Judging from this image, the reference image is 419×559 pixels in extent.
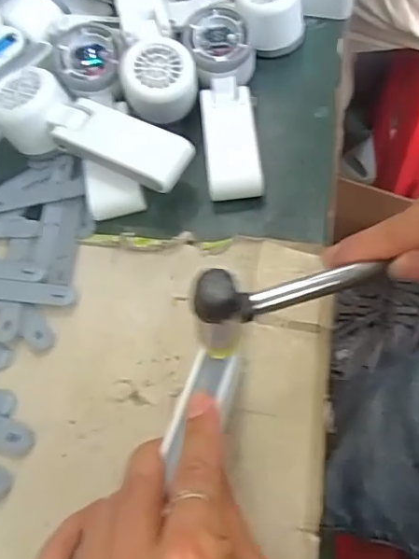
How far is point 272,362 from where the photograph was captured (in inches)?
13.61

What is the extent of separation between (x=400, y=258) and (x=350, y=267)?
0.090ft

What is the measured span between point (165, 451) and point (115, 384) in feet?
0.243

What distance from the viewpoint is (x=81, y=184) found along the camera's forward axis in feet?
1.329

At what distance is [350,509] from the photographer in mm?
510

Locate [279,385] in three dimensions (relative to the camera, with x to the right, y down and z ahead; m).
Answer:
(0.045, 0.062, 0.340)

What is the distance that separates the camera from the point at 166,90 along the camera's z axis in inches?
15.51

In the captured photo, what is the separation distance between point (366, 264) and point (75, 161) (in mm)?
243

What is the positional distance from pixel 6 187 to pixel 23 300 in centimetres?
10.4

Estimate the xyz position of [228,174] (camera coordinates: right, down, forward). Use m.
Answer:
(0.015, -0.082, 0.389)

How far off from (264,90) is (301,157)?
0.081m

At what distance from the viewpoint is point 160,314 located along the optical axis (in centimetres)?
36.9

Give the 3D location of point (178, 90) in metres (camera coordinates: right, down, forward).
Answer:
(-0.023, -0.148, 0.395)

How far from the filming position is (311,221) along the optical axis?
380 millimetres

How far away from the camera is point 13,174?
0.435 m

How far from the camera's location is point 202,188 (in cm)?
41.5

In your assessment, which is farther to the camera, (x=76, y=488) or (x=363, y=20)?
(x=363, y=20)

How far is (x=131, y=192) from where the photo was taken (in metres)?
0.393

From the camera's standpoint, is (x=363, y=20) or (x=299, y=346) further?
(x=363, y=20)

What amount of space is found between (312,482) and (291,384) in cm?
5.4
